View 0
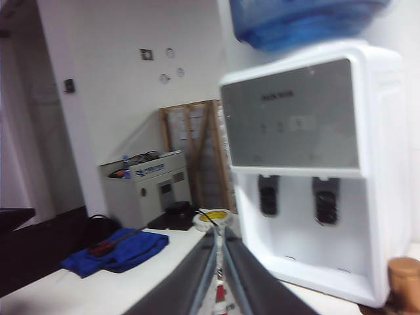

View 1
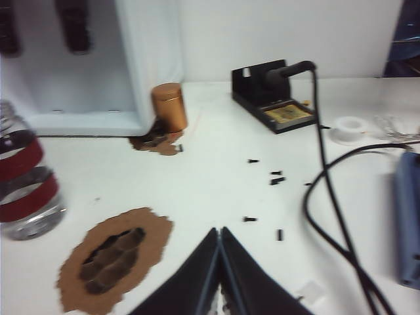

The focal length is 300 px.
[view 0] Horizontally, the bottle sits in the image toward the left.
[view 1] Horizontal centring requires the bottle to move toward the right.
